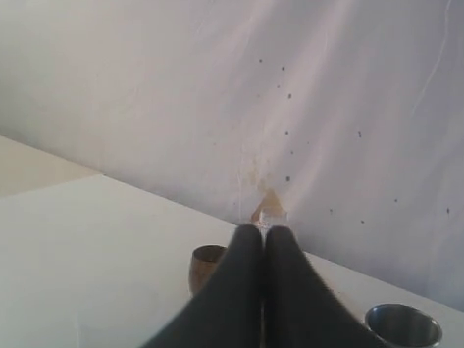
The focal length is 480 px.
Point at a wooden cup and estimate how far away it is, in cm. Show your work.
Pixel: (203, 264)
Edge pixels: (189, 285), (212, 245)
Apparent size = √((212 − 189)² + (285 − 245)²) = 46 px
Actual size ≈ 8.2 cm
Distance = focal length × actual size ÷ apparent size = 480 × 8.2 ÷ 46 = 85.6 cm
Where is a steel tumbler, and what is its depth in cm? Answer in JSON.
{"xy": [403, 327], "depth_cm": 61.5}
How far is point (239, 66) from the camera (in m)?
1.015
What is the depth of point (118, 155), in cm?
127.4
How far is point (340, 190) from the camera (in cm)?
97.1
